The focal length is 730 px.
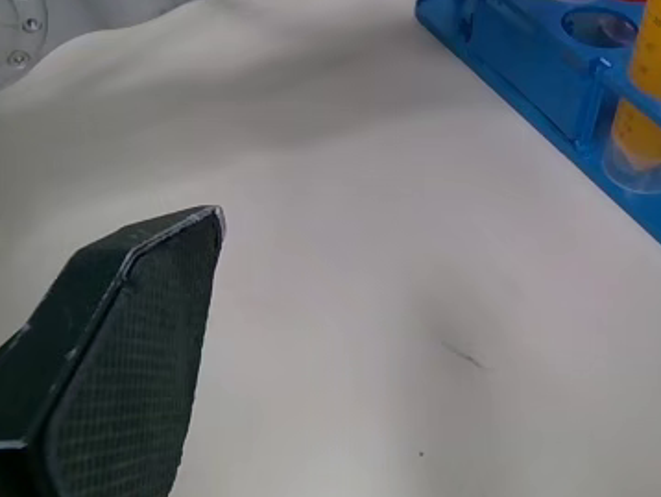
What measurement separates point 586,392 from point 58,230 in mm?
173

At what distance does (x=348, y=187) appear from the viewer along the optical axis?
0.847 feet

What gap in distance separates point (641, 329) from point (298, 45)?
186mm

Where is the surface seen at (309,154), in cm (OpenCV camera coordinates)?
(-0.7, -3.5, 26.9)

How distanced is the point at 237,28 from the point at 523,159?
0.142 metres

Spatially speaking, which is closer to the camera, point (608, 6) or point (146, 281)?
point (146, 281)

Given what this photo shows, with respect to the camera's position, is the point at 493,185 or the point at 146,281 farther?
the point at 493,185

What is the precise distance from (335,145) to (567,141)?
0.087 meters

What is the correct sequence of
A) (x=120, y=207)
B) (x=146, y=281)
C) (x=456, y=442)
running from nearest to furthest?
1. (x=146, y=281)
2. (x=456, y=442)
3. (x=120, y=207)

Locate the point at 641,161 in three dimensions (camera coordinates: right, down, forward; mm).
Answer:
(106, -29, 239)

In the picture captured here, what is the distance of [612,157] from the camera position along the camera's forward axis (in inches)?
9.77

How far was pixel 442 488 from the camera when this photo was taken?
0.185 m

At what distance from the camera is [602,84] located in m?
0.237

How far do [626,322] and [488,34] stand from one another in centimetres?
13.0

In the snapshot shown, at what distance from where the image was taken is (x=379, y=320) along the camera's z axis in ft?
0.718

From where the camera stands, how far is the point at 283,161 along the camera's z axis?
266mm

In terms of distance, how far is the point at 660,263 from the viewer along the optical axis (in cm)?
23.4

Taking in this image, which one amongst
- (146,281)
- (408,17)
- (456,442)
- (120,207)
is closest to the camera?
(146,281)

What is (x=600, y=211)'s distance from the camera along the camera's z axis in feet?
0.819

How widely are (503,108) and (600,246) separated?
0.254ft

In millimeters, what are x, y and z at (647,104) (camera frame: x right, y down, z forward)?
(100, -46, 220)

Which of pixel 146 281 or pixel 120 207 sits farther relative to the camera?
pixel 120 207

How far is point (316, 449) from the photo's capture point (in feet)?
0.635
